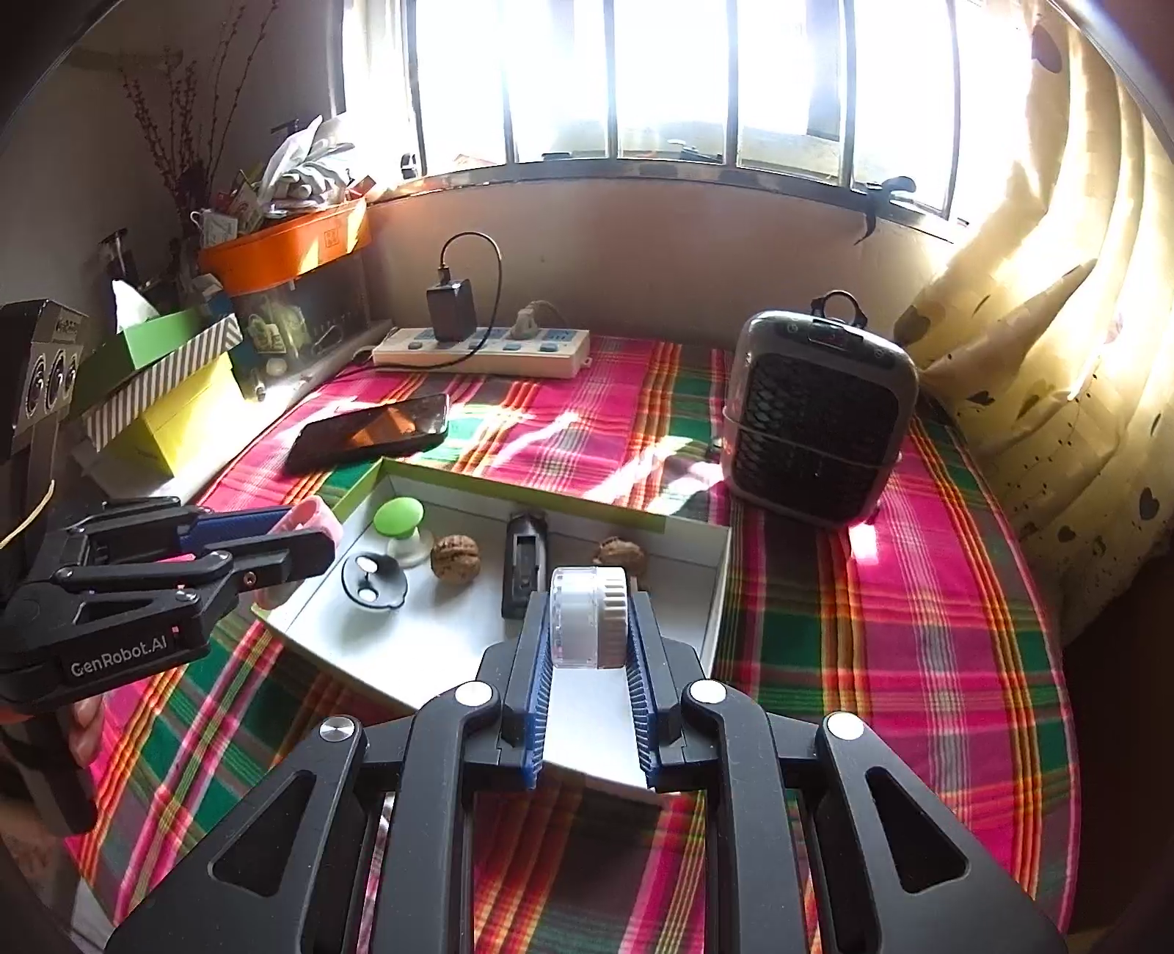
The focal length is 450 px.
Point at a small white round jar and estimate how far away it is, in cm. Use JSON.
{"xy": [588, 617], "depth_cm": 10.5}
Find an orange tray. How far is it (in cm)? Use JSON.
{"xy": [287, 246], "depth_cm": 41.1}
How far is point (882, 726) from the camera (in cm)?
17.6
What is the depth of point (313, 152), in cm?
39.1
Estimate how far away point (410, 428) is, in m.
0.38
